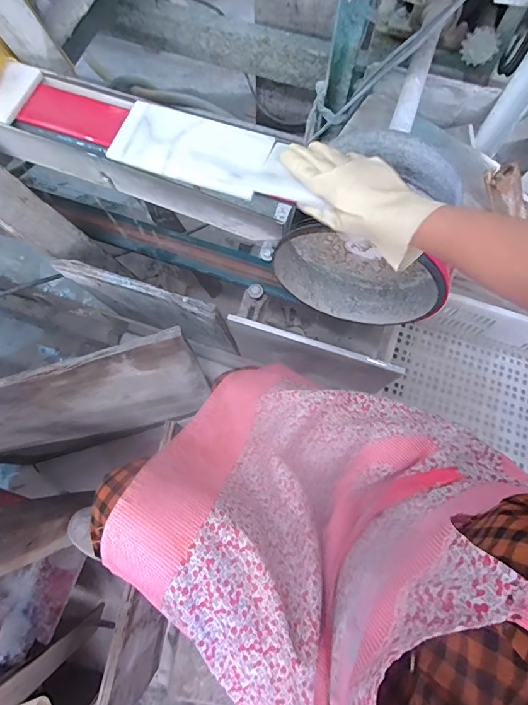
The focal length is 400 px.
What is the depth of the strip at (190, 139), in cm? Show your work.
Opposite edges: (119, 129), (260, 169)
Real size ≈ 19.3 cm
Size in the image = √((260 - 119)² + (169 - 129)²) = 147 px
Depth = focal length · real size / size in the image = 400 · 19.3 / 147 = 52.5 cm
